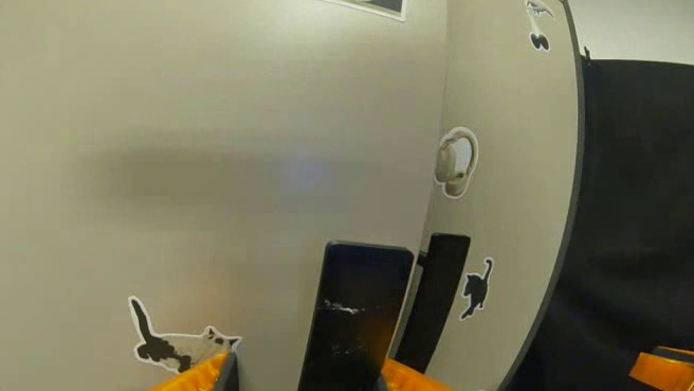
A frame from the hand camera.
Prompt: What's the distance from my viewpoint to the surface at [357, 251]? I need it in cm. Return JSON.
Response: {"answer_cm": 10.6}

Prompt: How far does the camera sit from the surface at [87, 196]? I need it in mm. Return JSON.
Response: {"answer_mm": 95}

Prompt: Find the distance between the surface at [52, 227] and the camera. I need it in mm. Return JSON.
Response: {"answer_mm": 91}

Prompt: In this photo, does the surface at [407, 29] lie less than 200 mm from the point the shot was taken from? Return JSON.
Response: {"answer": true}

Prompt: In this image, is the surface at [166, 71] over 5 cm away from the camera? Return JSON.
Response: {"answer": true}

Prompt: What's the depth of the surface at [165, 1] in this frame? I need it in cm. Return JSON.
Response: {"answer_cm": 9.3}

